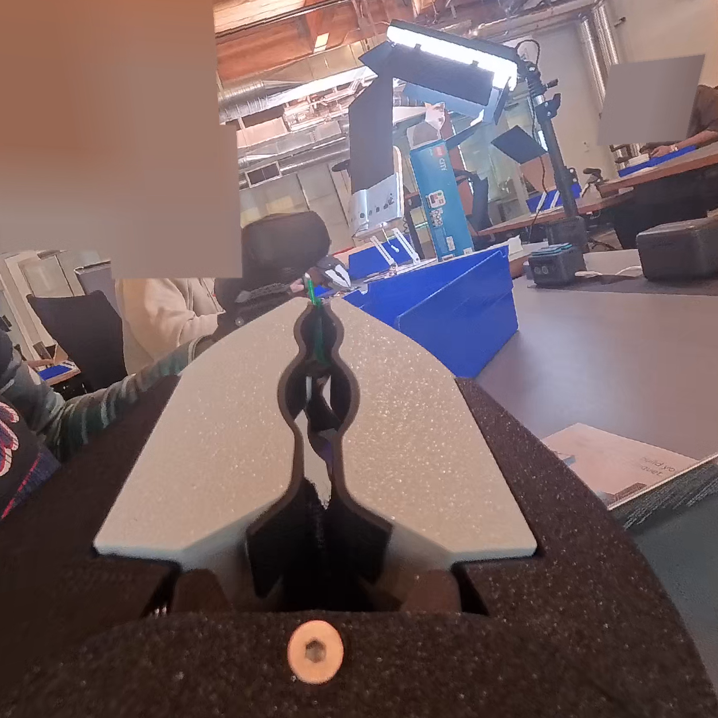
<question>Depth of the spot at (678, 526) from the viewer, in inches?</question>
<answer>8.8</answer>
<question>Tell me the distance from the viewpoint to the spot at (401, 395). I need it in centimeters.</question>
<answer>9.3</answer>
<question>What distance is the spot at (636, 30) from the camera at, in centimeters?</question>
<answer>487.2</answer>
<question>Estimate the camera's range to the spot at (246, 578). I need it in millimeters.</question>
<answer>72</answer>
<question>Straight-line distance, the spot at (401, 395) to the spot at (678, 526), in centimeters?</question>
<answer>19.8</answer>
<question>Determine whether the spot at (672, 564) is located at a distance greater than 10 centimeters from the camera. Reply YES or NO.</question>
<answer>YES</answer>
